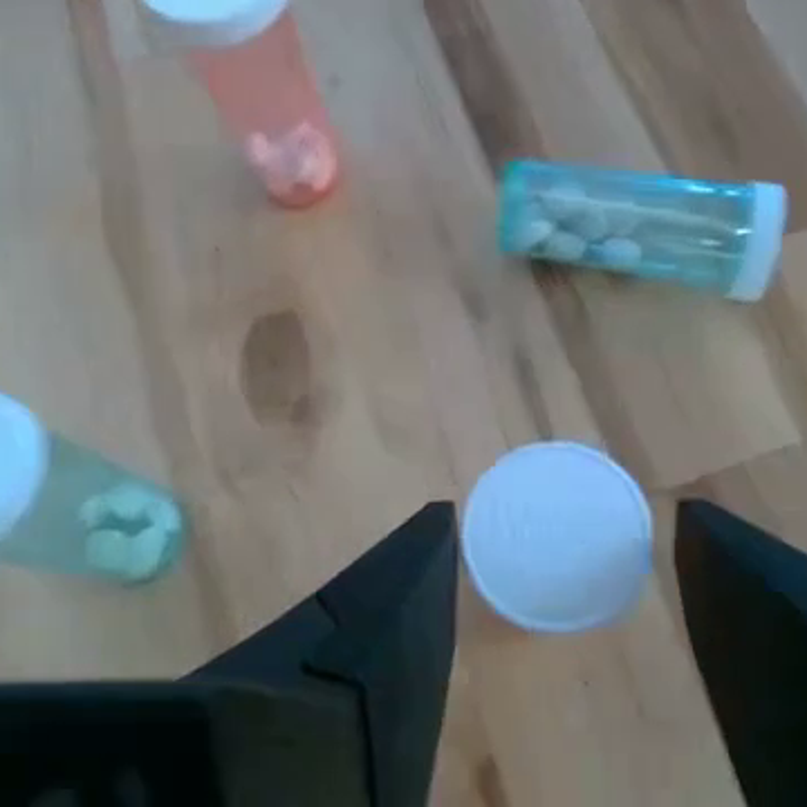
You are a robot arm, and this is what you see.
### With a horizontal ruler's zero at the left edge of the photo, which has the smaller reading, the teal vial at (642, 218) or the orange vial at (263, 101)?
the orange vial

### To guide a person at the camera from the orange vial at (263, 101) to the teal vial at (642, 218), do I say go left or right?
right

